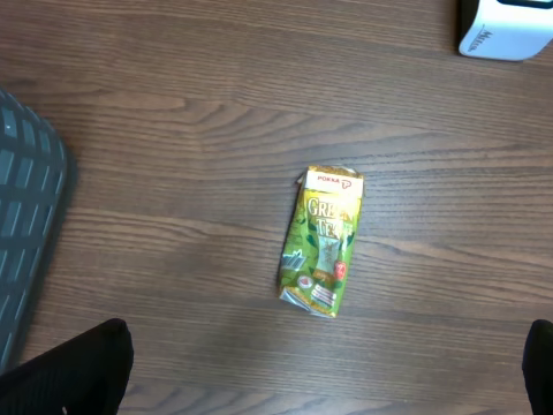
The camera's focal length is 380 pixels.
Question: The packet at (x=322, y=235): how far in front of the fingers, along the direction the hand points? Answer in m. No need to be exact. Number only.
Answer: 0.22

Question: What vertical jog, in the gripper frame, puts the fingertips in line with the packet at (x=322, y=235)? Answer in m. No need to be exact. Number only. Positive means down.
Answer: 0.10

